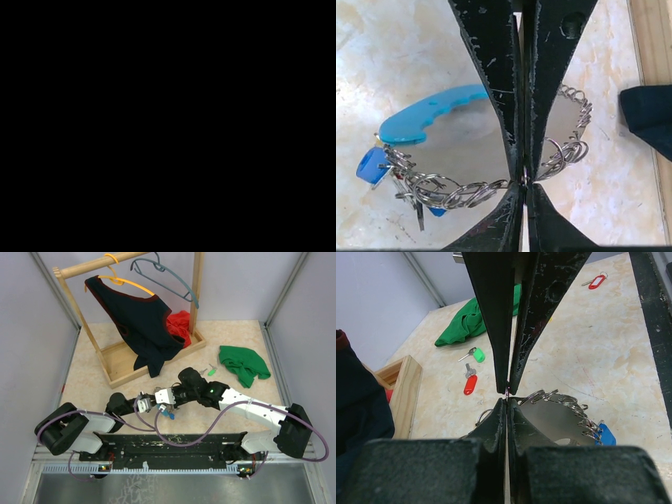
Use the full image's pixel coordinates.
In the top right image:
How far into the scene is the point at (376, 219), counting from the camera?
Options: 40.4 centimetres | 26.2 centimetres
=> 26.2 centimetres
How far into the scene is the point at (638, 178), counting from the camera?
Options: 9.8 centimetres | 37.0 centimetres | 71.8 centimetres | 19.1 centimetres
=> 37.0 centimetres
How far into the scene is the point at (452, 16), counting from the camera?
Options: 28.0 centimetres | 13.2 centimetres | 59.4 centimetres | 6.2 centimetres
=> 28.0 centimetres
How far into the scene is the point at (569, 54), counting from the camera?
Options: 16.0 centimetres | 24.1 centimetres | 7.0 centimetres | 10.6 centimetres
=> 10.6 centimetres
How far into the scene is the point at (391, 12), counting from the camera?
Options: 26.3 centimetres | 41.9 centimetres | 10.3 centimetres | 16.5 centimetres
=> 26.3 centimetres
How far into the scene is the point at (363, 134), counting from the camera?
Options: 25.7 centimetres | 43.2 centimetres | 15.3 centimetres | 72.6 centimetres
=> 25.7 centimetres
